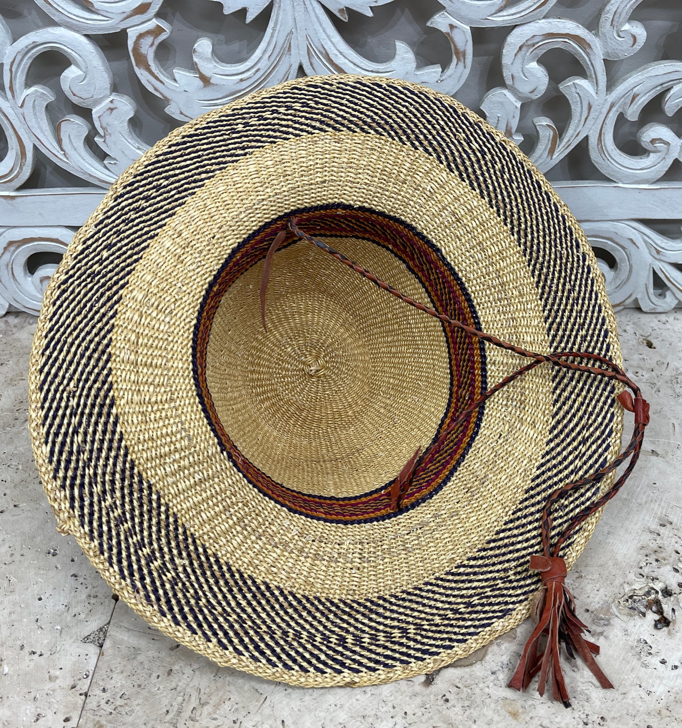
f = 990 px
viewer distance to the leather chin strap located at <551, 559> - 0.66 m.
